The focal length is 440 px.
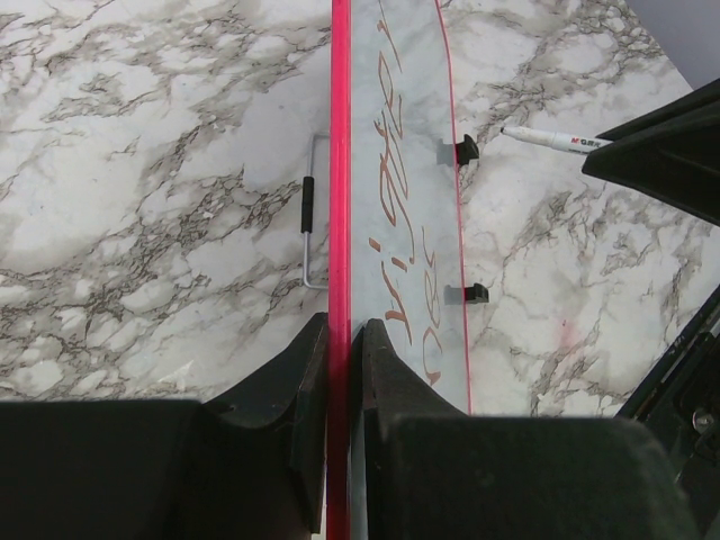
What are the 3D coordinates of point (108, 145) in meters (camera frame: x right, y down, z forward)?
(-0.216, -0.110, 0.370)

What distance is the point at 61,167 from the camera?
0.36m

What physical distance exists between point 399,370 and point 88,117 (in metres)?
0.39

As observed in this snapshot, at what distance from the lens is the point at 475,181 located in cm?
46.8

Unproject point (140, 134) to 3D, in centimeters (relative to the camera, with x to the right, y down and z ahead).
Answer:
(-19.3, -12.2, 37.9)

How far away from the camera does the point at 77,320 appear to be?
33.5 cm

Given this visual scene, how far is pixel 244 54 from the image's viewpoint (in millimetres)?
423

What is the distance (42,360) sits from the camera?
32.3cm

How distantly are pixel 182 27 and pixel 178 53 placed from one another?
0.03 metres

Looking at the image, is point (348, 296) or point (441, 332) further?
point (441, 332)

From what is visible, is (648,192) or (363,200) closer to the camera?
(363,200)

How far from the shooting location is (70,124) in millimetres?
364

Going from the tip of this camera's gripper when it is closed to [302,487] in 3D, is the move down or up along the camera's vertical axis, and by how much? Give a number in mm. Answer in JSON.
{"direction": "down", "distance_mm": 21}

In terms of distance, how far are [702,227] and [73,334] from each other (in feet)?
2.28

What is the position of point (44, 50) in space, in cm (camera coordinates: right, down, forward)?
(-27.2, -19.2, 37.2)

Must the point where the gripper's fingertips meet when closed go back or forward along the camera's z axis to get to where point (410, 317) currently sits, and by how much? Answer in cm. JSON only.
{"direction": "forward", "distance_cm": 5.8}

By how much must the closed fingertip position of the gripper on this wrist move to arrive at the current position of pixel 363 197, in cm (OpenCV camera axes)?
(0.7, -4.7, 0.9)

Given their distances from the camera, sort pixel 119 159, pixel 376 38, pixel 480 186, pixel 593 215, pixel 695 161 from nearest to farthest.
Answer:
pixel 376 38, pixel 695 161, pixel 119 159, pixel 480 186, pixel 593 215

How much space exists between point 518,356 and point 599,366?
3.92 inches

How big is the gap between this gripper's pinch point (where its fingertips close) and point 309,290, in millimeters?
246

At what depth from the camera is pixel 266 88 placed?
0.42 m

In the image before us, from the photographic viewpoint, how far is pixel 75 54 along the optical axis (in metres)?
0.38

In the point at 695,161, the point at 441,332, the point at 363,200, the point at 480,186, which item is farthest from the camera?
the point at 480,186

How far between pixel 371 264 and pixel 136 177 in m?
0.30

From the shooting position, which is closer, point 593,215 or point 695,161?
point 695,161

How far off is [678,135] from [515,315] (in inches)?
10.19

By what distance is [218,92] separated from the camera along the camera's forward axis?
40.8 centimetres
